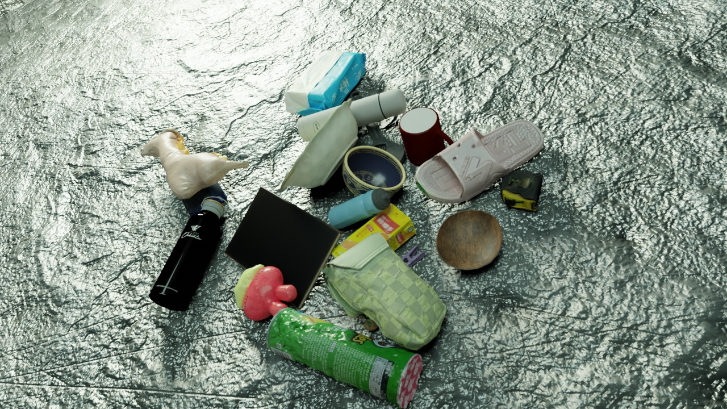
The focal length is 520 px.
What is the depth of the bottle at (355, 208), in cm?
88.0
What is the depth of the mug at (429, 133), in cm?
94.6
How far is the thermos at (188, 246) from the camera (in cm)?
95.4
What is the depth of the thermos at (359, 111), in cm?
105.2
